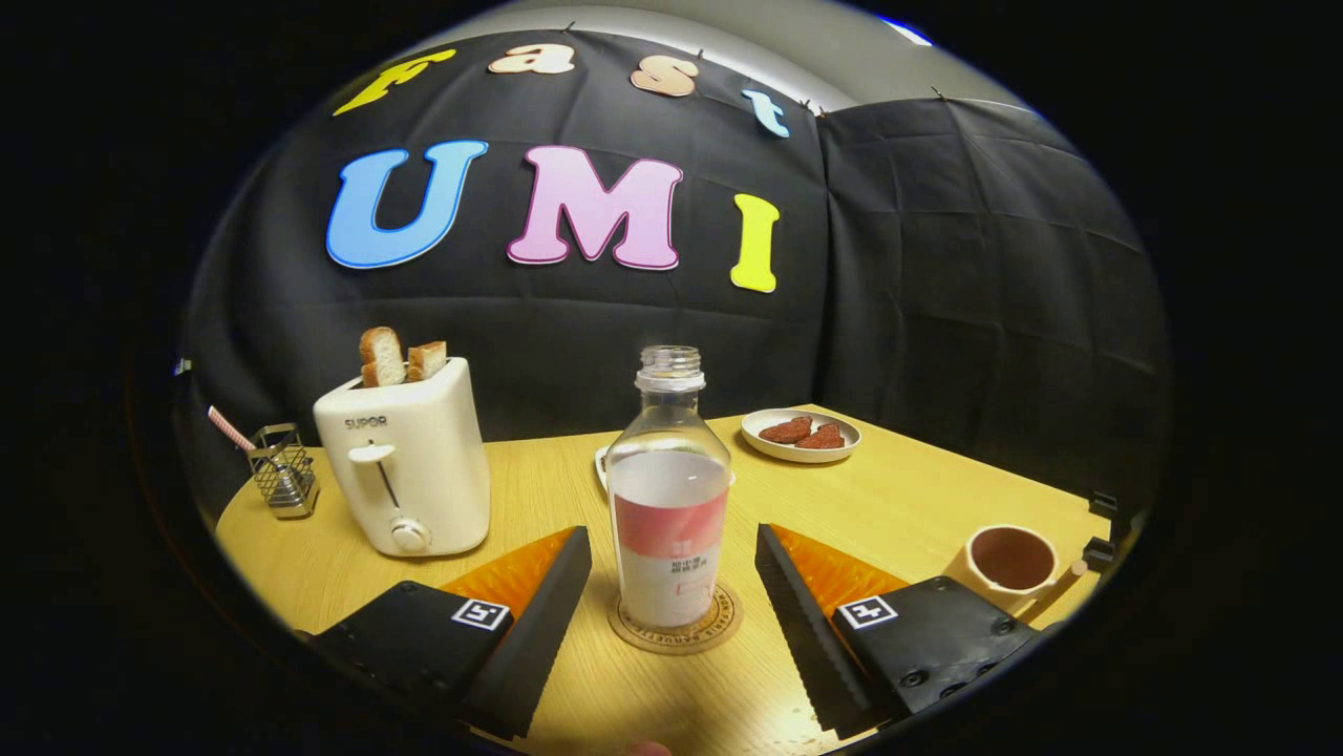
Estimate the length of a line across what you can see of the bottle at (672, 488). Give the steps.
Actual span ≈ 5.6 cm
Endpoints: (606, 491), (730, 486)
Span in the image = √((730 − 606)² + (491 − 486)²) = 124 px
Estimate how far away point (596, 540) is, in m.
0.276
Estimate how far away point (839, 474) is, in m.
0.426
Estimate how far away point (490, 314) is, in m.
0.481
